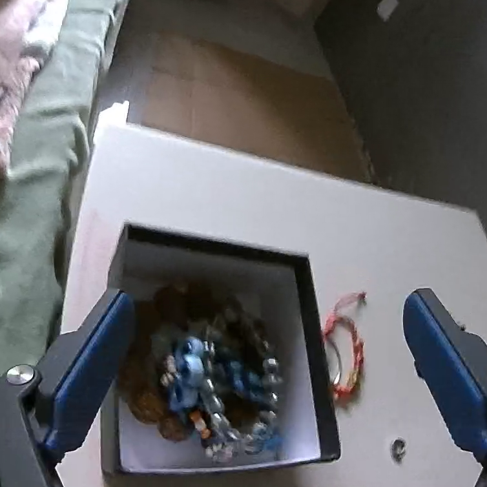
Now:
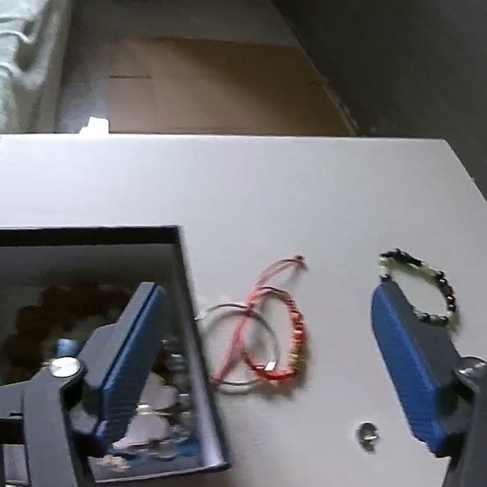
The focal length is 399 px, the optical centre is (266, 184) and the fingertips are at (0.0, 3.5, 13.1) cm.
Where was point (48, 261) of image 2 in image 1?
[172, 262]
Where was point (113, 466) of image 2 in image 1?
[220, 455]
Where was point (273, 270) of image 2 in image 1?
[344, 302]
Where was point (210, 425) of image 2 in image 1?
[309, 423]
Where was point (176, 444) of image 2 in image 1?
[260, 439]
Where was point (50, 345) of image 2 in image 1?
[161, 339]
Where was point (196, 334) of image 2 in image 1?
[316, 348]
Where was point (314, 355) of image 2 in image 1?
[366, 377]
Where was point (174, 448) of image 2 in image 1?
[259, 443]
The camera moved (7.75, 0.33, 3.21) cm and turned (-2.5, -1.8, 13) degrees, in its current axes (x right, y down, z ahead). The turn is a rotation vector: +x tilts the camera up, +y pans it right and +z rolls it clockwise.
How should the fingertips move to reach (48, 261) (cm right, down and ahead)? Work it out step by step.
In image 1: (172, 262)
Lens distortion: too large to triangulate
Depth ≈ 17.3 cm
Right of the camera ≈ -10.7 cm
Down from the camera ≈ 3.8 cm
Offset = (right, down, depth) - fingertips = (-10.7, 3.8, 17.3) - (0.0, 3.5, 13.1) = (-10.7, 0.3, 4.2) cm
If I closed now, would that point be between the fingertips? no
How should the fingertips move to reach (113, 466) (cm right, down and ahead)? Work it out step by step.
In image 1: (220, 455)
Lens distortion: too large to triangulate
Depth ≈ 13.3 cm
Right of the camera ≈ -6.7 cm
Down from the camera ≈ 12.4 cm
Offset = (right, down, depth) - fingertips = (-6.7, 12.4, 13.3) - (0.0, 3.5, 13.1) = (-6.7, 8.9, 0.2) cm
If I closed now, would that point be between the fingertips? no
